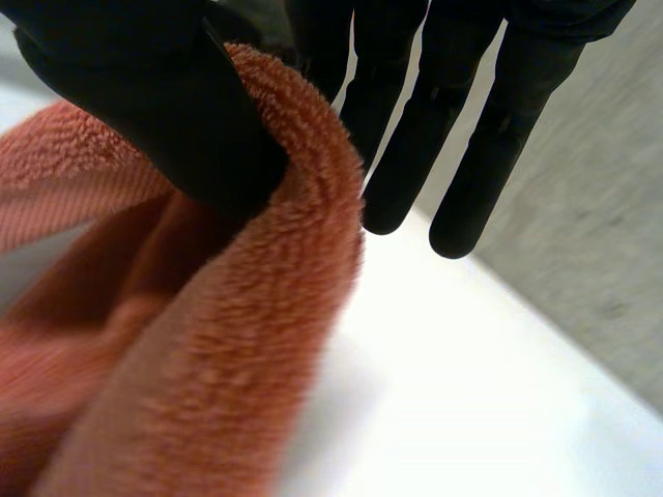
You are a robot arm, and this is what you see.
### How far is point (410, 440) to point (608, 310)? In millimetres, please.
approximately 472 mm

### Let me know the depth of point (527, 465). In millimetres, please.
approximately 280 mm

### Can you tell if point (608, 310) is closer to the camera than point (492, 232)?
yep

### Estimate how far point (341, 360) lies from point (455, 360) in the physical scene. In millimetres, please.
approximately 127 mm

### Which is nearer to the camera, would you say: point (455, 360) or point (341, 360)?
point (341, 360)

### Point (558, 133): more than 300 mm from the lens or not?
yep

